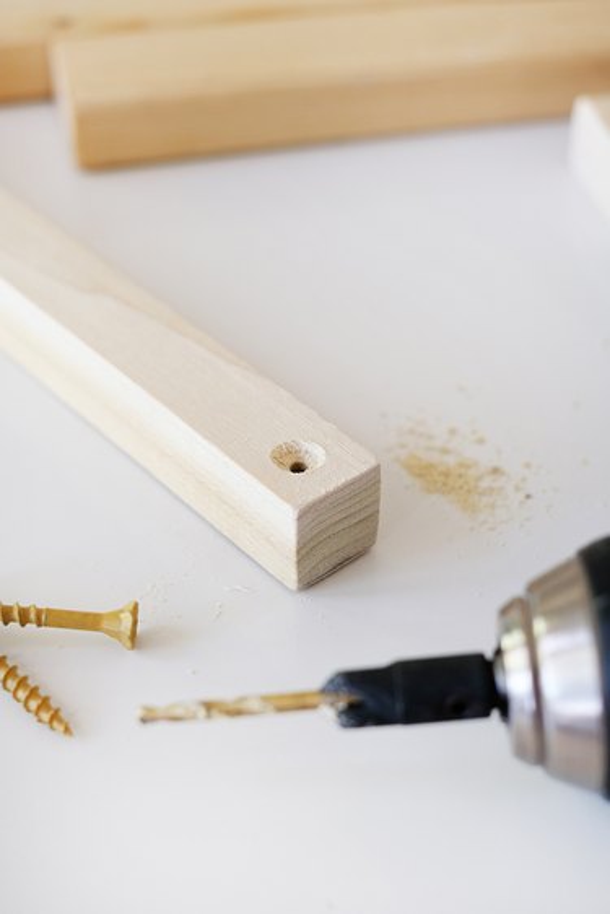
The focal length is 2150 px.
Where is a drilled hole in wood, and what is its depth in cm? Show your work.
Pixel: (298, 456)
Opposite edges: (272, 456), (326, 456)
Size in the image = 326 - 272 = 54 px
Real size: about 1.2 cm
Distance = focal length * real size / size in the image = 2150 * 1.2 / 54 = 47.8 cm
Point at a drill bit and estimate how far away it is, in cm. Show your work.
Pixel: (371, 696)
Opposite edges: (140, 716), (495, 687)
Size in the image = sqrt((495 - 140)^2 + (716 - 687)^2) = 356 px
Real size: about 6.8 cm
Distance = focal length * real size / size in the image = 2150 * 6.8 / 356 = 41.1 cm
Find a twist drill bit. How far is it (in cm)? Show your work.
Pixel: (246, 706)
Opposite edges: (140, 714), (352, 696)
Size in the image = sqrt((352 - 140)^2 + (714 - 696)^2) = 213 px
Real size: about 4.1 cm
Distance = focal length * real size / size in the image = 2150 * 4.1 / 213 = 41.4 cm
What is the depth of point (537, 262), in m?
0.58
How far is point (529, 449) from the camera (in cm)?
51.7
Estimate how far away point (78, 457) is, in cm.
51.7
